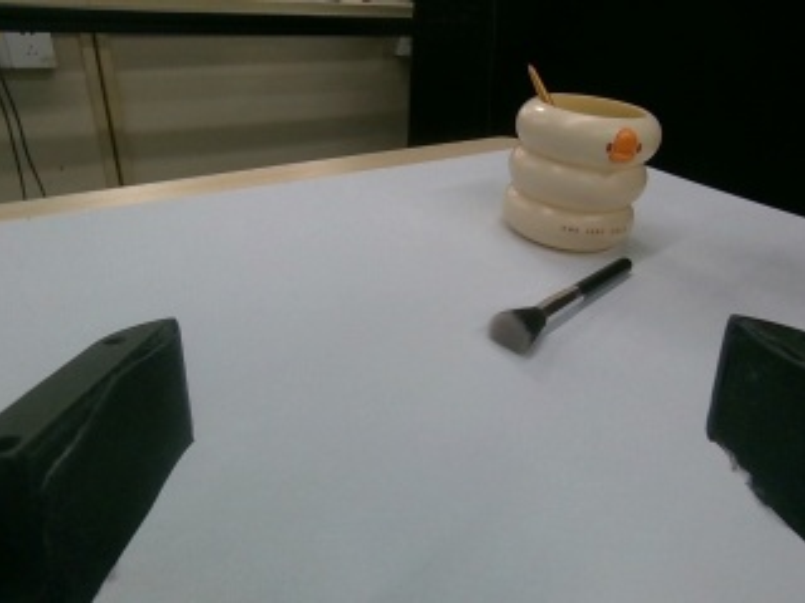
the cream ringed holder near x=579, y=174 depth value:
37.7 cm.
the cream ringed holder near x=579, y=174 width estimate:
9.5 cm.
